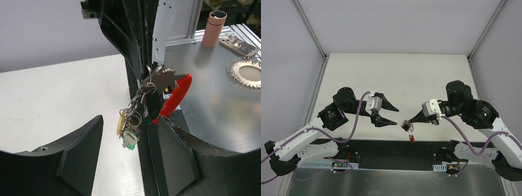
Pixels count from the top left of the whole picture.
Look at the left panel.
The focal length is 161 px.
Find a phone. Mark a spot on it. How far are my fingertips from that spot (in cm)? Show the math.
Where the fingertips would meet: pixel (129, 118), depth ≈ 14.9 cm
Phone: pixel (238, 42), depth ≈ 70.0 cm
Ahead = object depth - fingertip depth = 70.0 - 14.9 = 55.1 cm
Right of the fingertips ≈ 47.5 cm
Down from the fingertips ≈ -27.1 cm
Total distance = √(ahead² + right² + down²) = √(55.1² + 47.5² + (-27.1)²) = 77.6 cm
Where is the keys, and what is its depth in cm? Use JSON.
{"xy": [137, 114], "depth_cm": 19.0}
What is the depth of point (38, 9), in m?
0.61
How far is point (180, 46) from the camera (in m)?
0.74
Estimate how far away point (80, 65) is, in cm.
72.9
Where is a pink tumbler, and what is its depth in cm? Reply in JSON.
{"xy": [214, 28], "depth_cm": 64.9}
